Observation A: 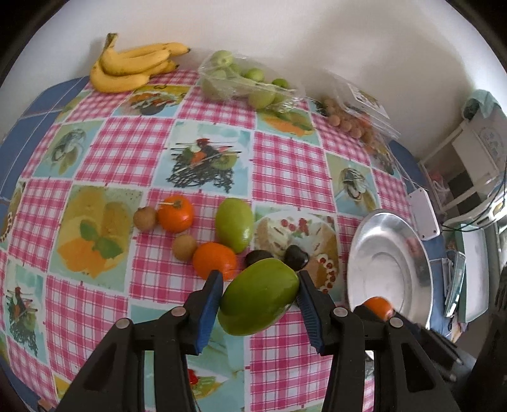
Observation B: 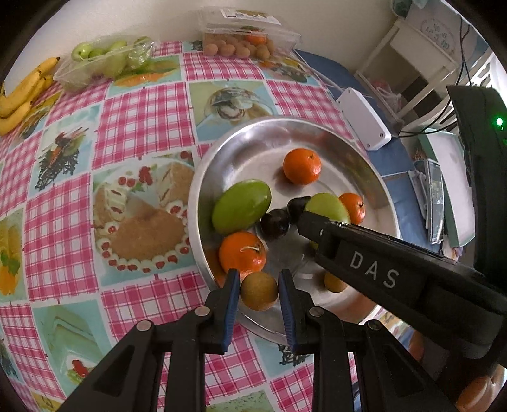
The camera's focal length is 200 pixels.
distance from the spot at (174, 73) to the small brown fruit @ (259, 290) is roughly 0.309 m
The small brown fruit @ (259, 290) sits 0.114 m from the camera.
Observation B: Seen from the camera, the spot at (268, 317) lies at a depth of 0.144 m.
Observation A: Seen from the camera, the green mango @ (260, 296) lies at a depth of 0.098 m.
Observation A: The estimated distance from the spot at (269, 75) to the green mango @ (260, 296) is 0.411 m.
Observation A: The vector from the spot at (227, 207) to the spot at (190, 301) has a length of 0.109 m.
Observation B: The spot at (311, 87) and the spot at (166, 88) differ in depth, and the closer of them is the spot at (166, 88).
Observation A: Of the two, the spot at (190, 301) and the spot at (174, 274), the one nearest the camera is the spot at (190, 301).
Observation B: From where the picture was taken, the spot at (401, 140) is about 0.340 m away.
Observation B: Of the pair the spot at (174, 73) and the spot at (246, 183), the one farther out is the spot at (174, 73).
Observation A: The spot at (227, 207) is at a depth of 0.182 m.
